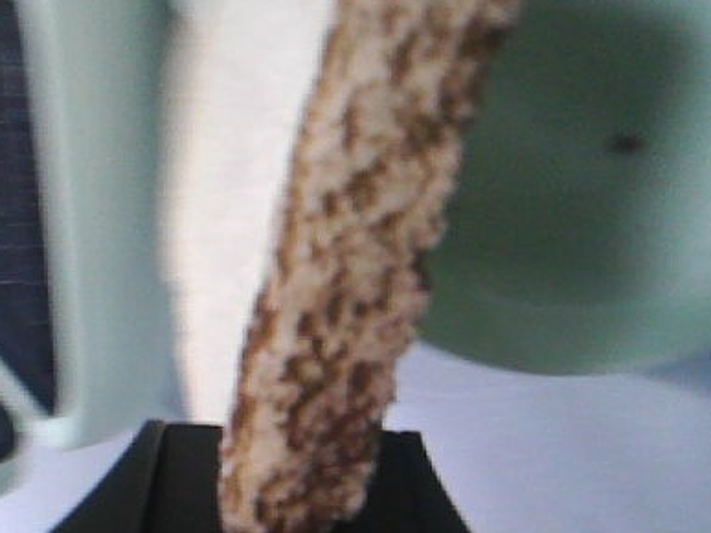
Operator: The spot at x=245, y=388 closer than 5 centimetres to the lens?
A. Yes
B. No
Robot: B
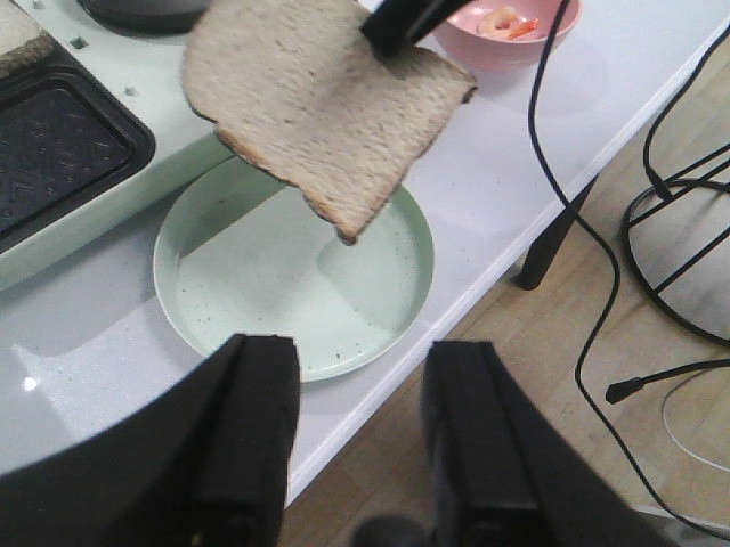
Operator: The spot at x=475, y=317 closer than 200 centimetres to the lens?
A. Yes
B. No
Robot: A
